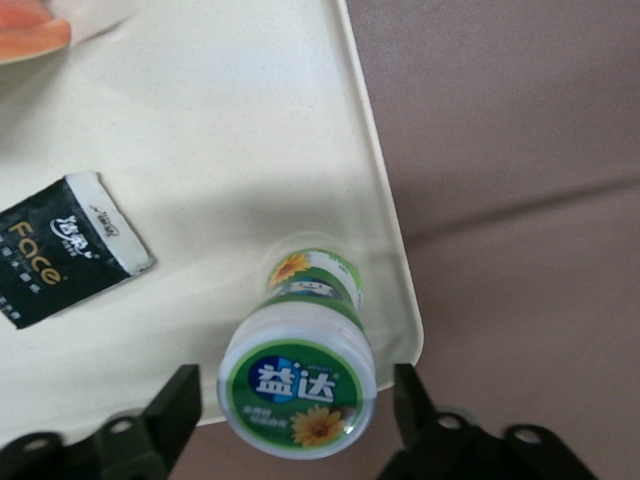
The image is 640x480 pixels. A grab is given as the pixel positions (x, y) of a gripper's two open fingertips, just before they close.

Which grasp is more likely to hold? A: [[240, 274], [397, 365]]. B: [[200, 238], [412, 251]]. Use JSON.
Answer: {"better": "A", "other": "misses"}

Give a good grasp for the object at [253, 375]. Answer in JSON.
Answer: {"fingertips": [[211, 329], [399, 361]]}

